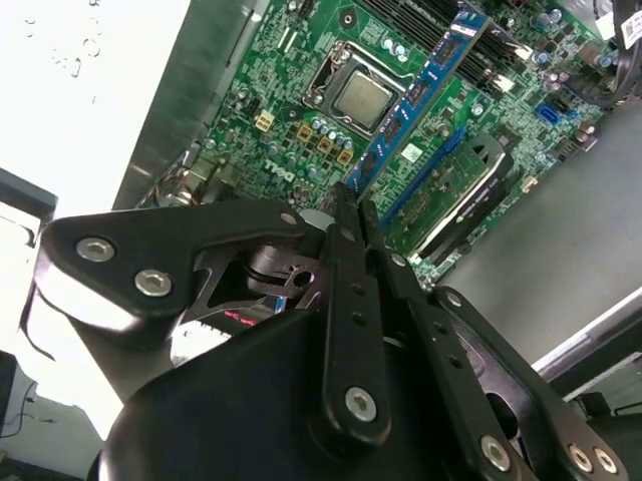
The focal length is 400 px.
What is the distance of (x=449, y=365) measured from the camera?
0.278 ft

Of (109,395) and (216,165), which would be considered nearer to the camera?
(109,395)

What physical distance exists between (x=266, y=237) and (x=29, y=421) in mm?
2400

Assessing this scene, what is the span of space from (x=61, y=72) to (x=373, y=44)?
19.5cm

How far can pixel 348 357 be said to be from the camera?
0.074 metres

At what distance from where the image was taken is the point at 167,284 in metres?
0.075

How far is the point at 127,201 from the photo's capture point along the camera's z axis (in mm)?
213

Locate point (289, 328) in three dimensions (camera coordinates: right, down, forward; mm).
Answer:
(-6, 19, 84)

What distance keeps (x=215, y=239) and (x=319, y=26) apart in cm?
22.7

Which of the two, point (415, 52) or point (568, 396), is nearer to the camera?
point (568, 396)

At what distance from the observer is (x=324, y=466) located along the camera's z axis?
0.061 meters

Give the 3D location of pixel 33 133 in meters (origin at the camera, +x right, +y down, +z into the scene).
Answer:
(-0.122, -0.044, 0.167)

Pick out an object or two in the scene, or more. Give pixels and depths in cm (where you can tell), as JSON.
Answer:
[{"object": "ram", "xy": [411, 95]}, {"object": "processor", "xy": [363, 95], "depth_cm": 28.6}]

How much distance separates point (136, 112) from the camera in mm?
161

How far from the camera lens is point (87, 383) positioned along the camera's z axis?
0.072 metres

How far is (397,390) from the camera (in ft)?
0.269

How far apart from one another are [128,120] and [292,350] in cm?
13.3

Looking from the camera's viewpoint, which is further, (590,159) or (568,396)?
(590,159)
